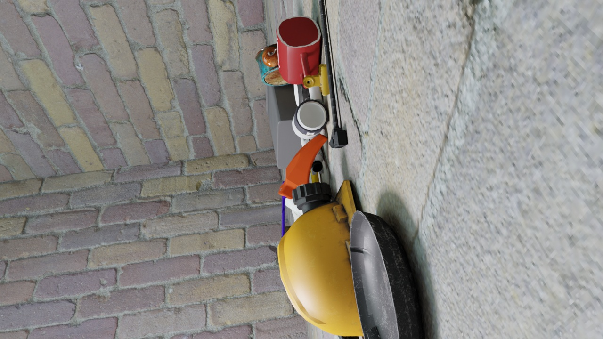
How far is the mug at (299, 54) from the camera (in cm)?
82.2
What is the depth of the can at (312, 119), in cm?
87.4
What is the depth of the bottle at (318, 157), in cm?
97.4
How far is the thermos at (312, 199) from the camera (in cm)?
94.8
